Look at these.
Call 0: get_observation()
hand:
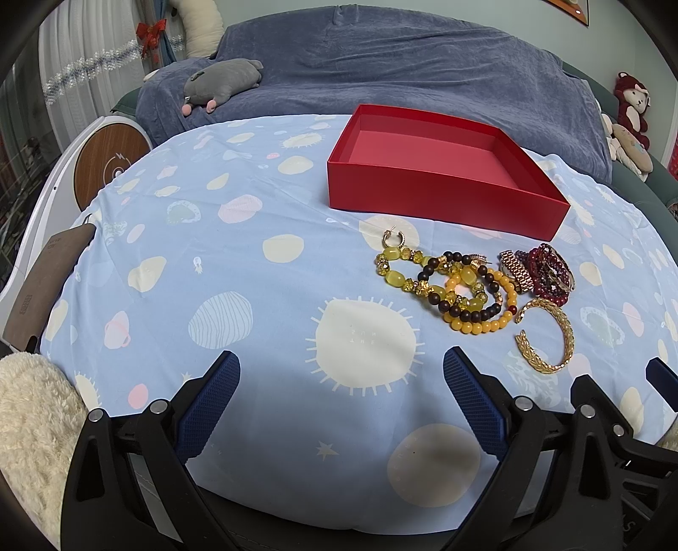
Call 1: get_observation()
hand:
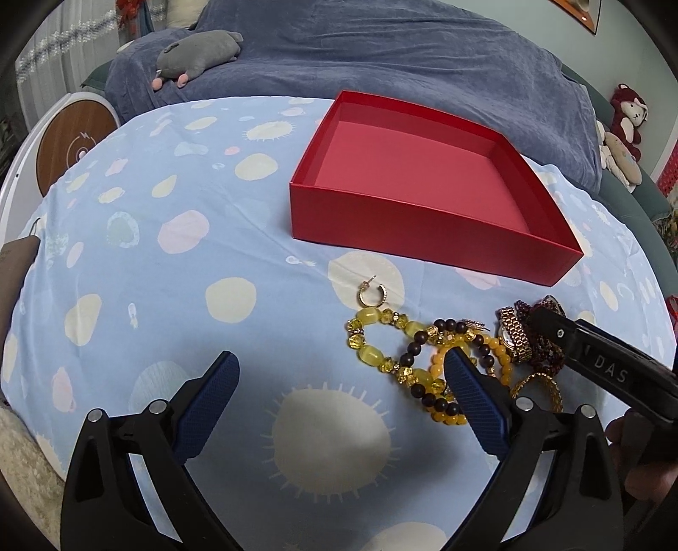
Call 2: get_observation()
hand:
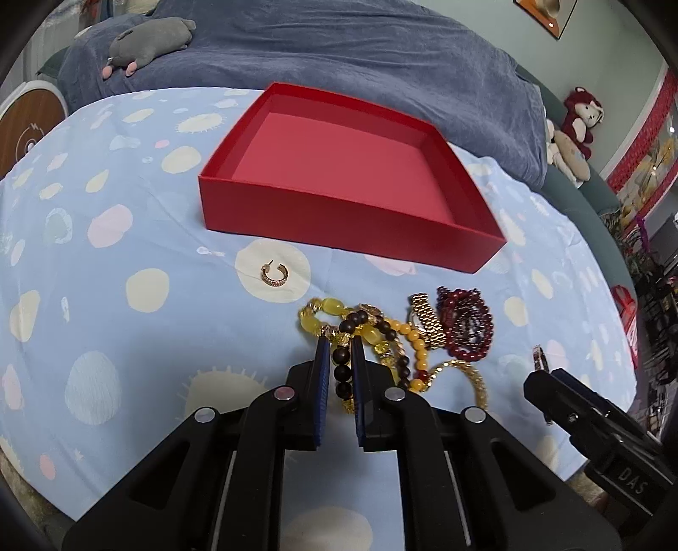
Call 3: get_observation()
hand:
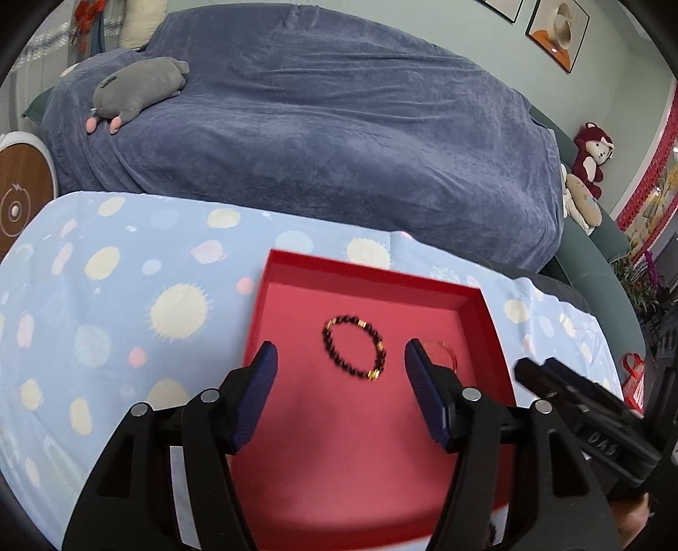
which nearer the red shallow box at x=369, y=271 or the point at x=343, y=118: red shallow box at x=369, y=271
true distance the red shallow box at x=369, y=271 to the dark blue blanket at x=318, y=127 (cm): 65.3
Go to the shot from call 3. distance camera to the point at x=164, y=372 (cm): 17.5
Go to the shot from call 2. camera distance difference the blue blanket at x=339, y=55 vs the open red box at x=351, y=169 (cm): 55.7
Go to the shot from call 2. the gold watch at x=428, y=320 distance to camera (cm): 17.3
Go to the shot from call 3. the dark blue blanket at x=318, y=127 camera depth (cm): 71.3
